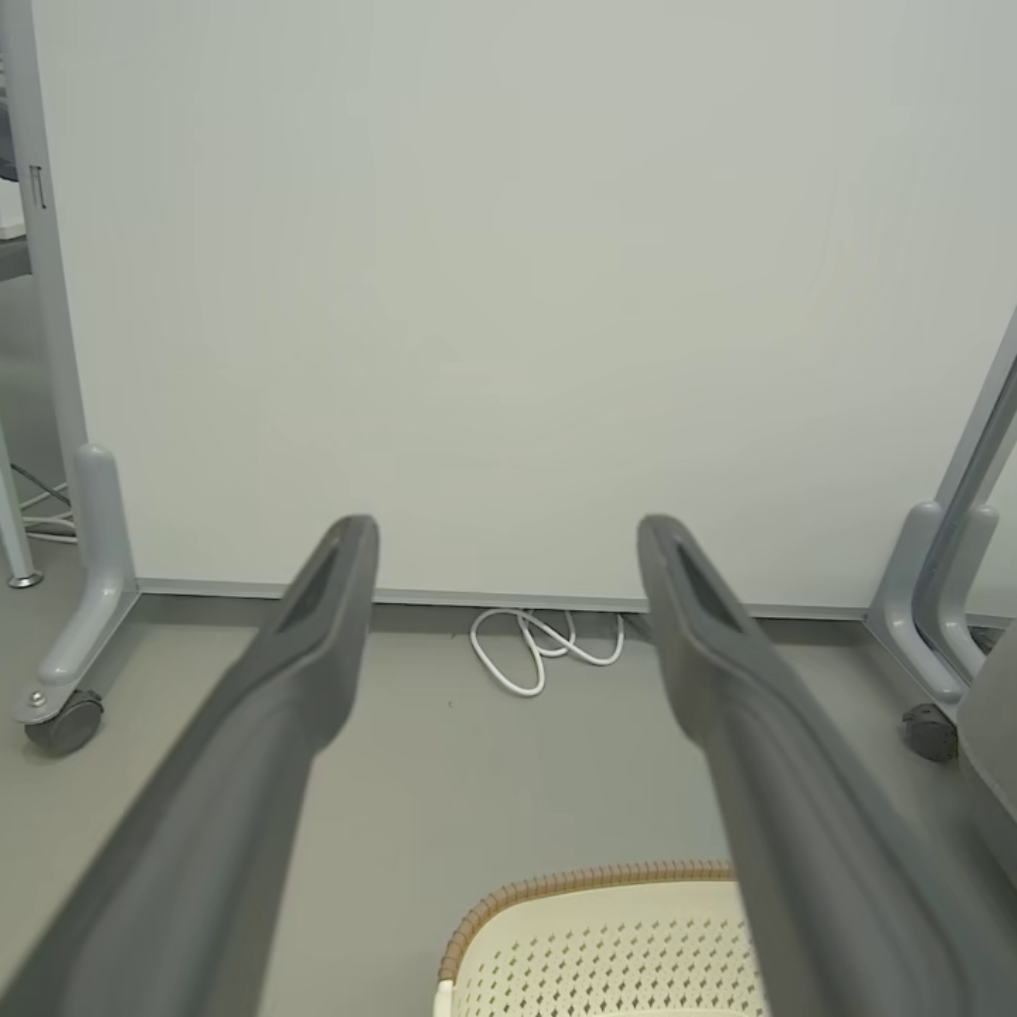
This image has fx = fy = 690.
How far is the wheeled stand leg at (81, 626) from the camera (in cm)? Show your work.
Actual span ≈ 28.2 cm
Opposite edges: (50, 752), (118, 478)
Apparent span = √((118 - 50)² + (752 - 478)²) = 282 px
Depth = focal length × actual span / apparent span = 690 × 28.2 / 282 = 69.0 cm
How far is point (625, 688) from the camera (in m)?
0.85
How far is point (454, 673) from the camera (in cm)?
83.4
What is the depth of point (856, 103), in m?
0.63
